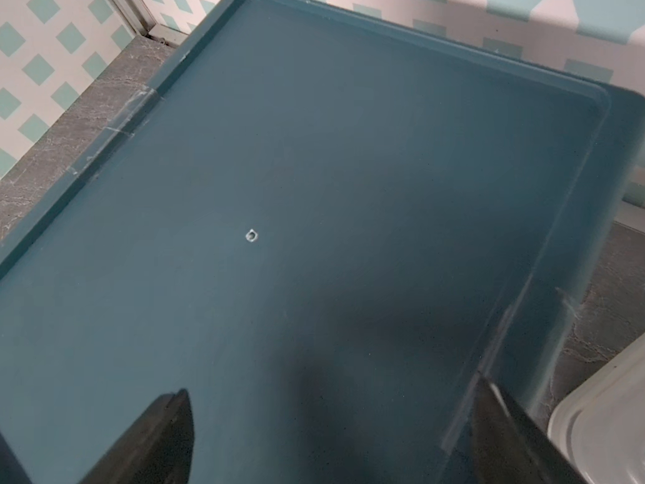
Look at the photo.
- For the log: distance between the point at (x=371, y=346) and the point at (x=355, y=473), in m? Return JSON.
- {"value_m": 0.028}
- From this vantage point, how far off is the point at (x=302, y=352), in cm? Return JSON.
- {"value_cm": 12.4}
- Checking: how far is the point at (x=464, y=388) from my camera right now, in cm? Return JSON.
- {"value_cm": 10.9}
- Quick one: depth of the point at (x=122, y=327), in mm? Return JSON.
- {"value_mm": 145}
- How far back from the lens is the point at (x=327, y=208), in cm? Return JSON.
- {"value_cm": 14.1}
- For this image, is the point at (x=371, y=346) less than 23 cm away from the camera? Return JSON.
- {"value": true}
